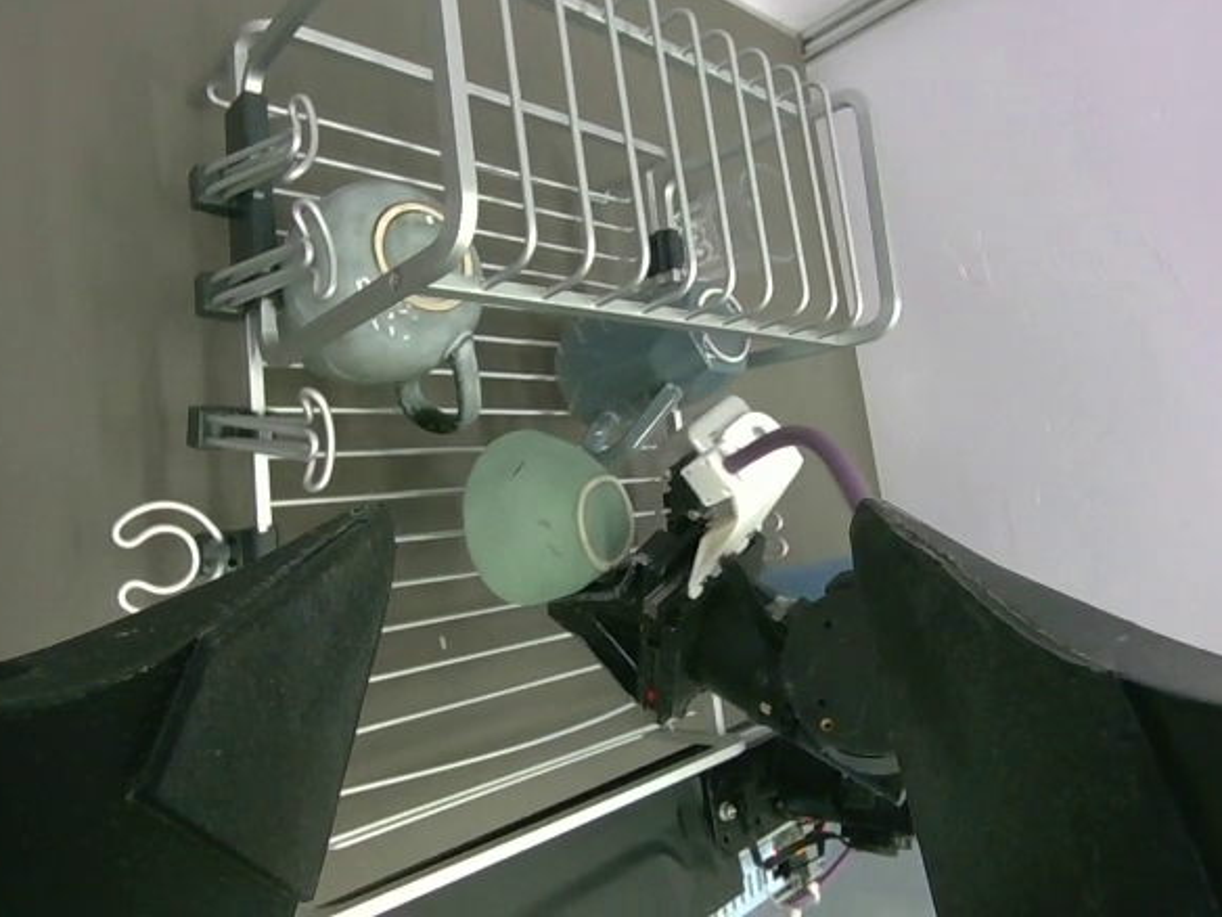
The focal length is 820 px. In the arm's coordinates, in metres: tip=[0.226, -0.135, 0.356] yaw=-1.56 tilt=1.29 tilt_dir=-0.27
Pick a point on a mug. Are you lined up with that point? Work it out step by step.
Mug: pixel (379, 220)
Going straight down, the gripper lands at: (138, 615)
Gap right in the image: about 0.037 m
Gap up in the image: about 0.165 m
Image right, in the arm's axes = (cos(yaw), sin(yaw)) = (cos(-1.56), sin(-1.56)) = (0.011, -1.000)
Image up, in the arm's axes = (-sin(yaw), cos(yaw)) = (1.000, 0.011)
Move = gap right * image right + gap up * image up = 0.037 * (0.011, -1.000) + 0.165 * (1.000, 0.011) = (0.165, -0.035) m
Goal = tip + move = (0.226, -0.135) + (0.165, -0.035) = (0.391, -0.170) m
Distance to move = sqrt(0.165^2 + (-0.035)^2) = 0.169 m
Lined up (within 0.02 m)? 0.169 >= 0.02, so no
